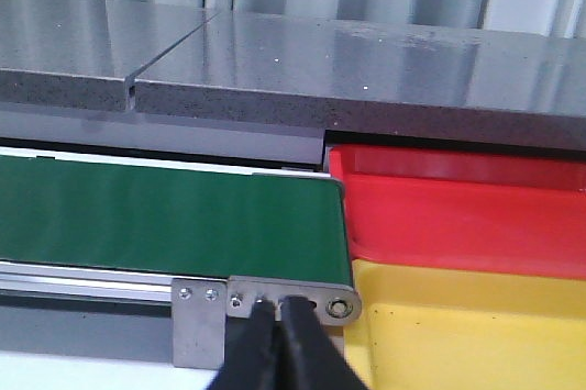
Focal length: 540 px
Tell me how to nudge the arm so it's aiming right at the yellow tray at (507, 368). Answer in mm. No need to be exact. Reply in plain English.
148 millimeters to the right and 165 millimeters down in the gripper's own frame.
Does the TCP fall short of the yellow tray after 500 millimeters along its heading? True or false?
false
